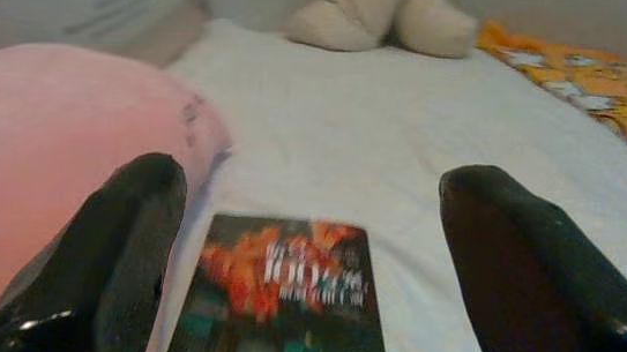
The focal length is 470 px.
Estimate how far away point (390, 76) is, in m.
0.928
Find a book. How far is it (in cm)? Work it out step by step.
Position in the image: (281, 321)
Opposite edges: (181, 313), (379, 313)
Size in pixels = 379 - 181 = 198 px
True size ≈ 14.7 cm
Distance = focal length · true size / size in pixels = 470 · 14.7 / 198 = 34.9 cm
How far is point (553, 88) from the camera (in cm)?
97.1
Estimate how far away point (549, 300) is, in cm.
6.4
